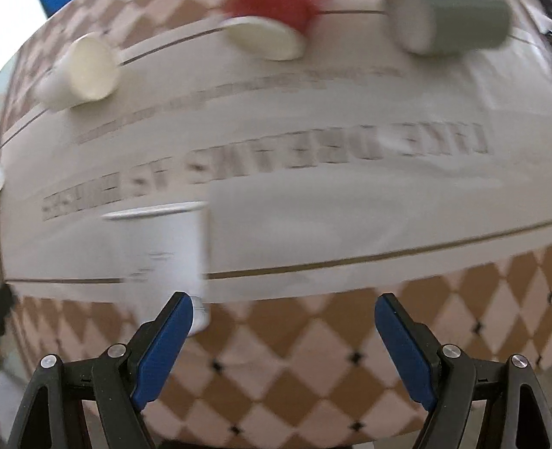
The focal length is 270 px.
the spot at (357, 83) vs the spot at (380, 308) nearer	spot at (380, 308)
camera-to-spot at (318, 407) distance (centimeters)	20
depth of the spot at (402, 90) (centimeters)	19
